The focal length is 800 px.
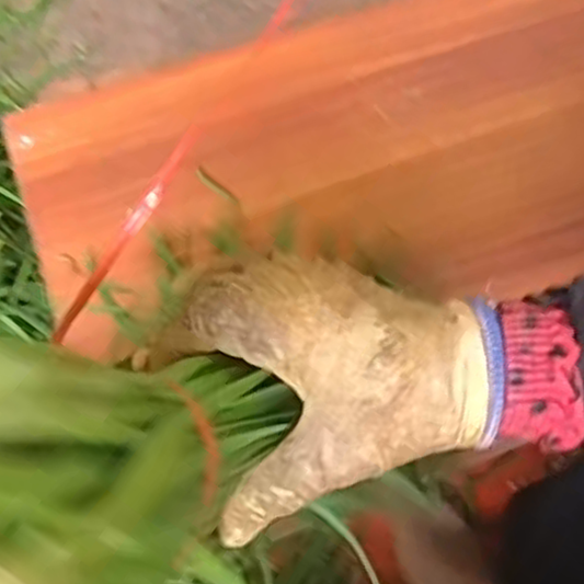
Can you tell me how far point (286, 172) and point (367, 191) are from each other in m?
0.065

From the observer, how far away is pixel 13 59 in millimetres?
1082

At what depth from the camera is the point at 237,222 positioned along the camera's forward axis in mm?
622

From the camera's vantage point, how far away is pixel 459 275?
61.3cm

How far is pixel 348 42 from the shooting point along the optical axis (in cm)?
68.6

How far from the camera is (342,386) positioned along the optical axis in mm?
289

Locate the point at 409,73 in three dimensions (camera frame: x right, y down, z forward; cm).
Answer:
(10.0, -18.6, 68.0)

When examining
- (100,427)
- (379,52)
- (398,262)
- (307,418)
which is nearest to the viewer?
(100,427)

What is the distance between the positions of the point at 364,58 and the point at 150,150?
7.80 inches

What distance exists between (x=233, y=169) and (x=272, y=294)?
351 millimetres

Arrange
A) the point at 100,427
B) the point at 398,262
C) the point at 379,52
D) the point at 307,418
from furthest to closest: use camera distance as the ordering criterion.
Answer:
the point at 379,52 > the point at 398,262 > the point at 307,418 > the point at 100,427

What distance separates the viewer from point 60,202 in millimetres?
622

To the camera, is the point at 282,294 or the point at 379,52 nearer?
the point at 282,294

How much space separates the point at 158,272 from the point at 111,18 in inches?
26.23

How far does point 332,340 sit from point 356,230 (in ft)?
1.131

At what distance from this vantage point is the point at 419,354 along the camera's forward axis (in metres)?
0.297

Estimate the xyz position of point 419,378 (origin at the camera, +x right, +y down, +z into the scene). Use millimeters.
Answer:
(46, 32, 294)

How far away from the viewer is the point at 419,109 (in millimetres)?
668

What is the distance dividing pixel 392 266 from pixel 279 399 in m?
0.333

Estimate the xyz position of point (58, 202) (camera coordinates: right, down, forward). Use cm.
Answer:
(-18.1, -7.0, 62.1)

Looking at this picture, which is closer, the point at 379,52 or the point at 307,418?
the point at 307,418

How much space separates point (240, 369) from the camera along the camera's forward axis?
29.9 cm
